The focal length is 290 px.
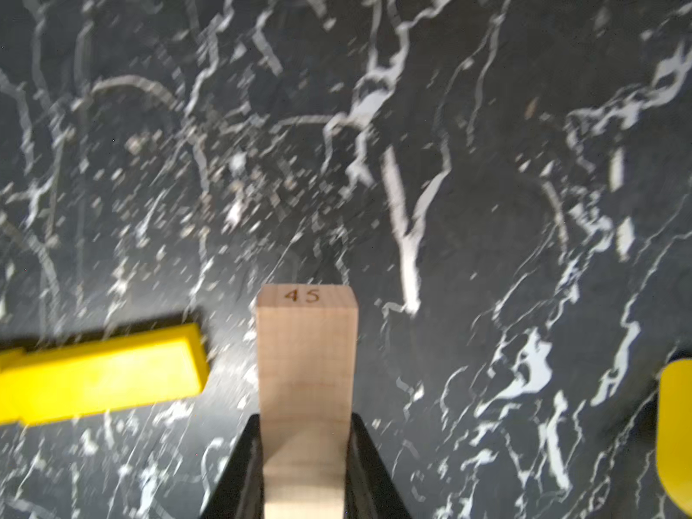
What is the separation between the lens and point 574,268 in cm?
17.7

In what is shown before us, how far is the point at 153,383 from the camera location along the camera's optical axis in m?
0.130

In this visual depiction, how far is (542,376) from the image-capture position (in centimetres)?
19.0

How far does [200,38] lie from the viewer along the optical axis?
117 mm

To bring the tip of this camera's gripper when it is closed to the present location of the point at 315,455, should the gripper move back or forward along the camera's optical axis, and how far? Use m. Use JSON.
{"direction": "back", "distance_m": 0.020}

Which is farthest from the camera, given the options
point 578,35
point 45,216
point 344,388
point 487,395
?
point 487,395

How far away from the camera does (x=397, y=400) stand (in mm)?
176

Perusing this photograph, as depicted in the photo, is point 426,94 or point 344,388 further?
point 426,94

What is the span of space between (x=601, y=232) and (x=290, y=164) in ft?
0.551

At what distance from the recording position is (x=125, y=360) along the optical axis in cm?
12.5

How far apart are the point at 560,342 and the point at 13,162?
0.295 metres

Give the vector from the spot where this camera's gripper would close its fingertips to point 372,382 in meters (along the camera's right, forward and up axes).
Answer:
(0.026, 0.077, -0.014)

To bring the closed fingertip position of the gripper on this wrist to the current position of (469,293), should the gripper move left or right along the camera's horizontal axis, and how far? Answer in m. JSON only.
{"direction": "right", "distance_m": 0.078}

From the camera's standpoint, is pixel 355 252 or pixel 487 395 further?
pixel 487 395

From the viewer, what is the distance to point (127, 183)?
0.403ft

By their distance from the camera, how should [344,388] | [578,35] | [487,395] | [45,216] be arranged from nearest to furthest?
[344,388], [45,216], [578,35], [487,395]

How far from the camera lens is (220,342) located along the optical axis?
148 mm

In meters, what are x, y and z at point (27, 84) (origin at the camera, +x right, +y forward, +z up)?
(-0.136, 0.107, 0.070)

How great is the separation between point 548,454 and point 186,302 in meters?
0.242

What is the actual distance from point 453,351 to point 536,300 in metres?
0.052

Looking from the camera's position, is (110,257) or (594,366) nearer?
(110,257)

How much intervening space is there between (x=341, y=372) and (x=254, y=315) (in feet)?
0.301

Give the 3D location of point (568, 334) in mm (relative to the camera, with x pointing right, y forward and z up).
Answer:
(127, 187, -41)

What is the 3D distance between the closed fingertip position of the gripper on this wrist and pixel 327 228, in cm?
8.4

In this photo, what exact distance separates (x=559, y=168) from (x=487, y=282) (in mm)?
62

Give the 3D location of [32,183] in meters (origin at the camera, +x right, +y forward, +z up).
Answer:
(-0.143, 0.115, 0.033)

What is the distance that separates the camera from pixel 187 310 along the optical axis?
5.55 inches
